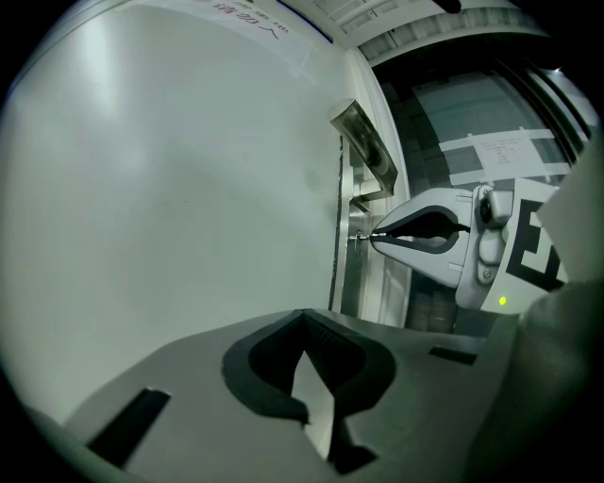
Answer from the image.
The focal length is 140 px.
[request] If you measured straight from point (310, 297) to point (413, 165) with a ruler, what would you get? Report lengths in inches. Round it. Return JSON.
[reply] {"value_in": 24}
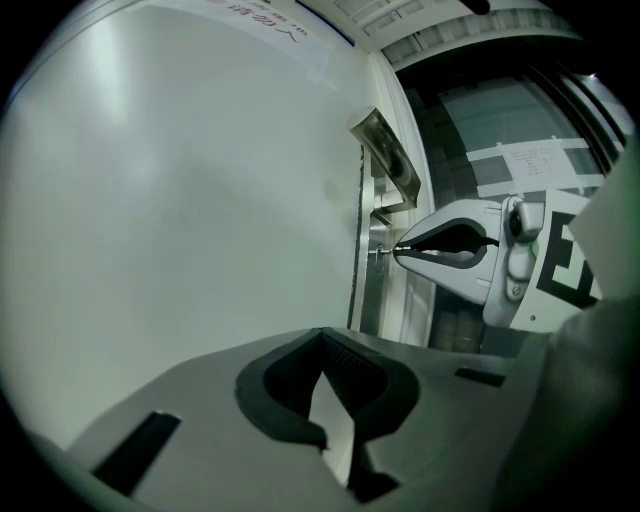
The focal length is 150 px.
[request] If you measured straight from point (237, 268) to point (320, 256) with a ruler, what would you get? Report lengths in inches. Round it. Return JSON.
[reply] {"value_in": 3}
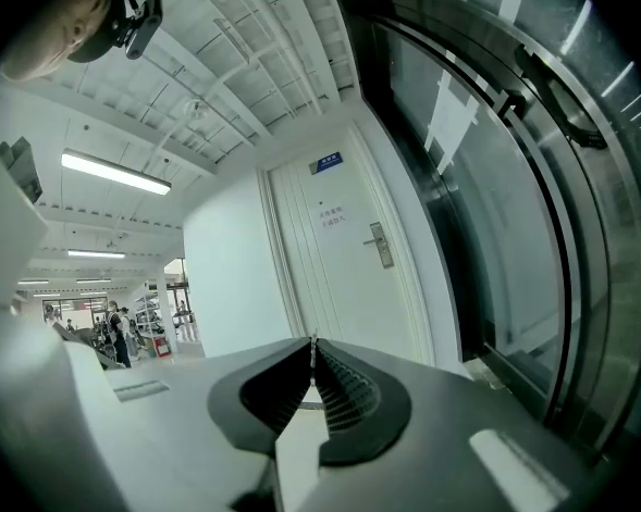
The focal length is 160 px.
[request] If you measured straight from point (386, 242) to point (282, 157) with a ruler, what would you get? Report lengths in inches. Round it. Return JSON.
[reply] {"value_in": 49}
